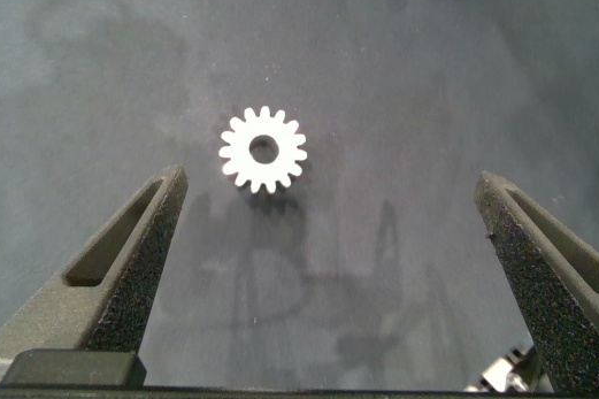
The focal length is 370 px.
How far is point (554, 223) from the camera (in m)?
0.098
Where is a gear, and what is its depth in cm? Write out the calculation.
Position in the image: (262, 127)
Edge pixels: (222, 147), (305, 152)
Size in the image = √((305 - 222)² + (152 - 147)²) = 83 px
Actual size ≈ 4.0 cm
Depth = focal length · actual size / size in the image = 370 · 4.0 / 83 = 17.8 cm
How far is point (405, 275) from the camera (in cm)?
22.0
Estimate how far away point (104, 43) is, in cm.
19.4
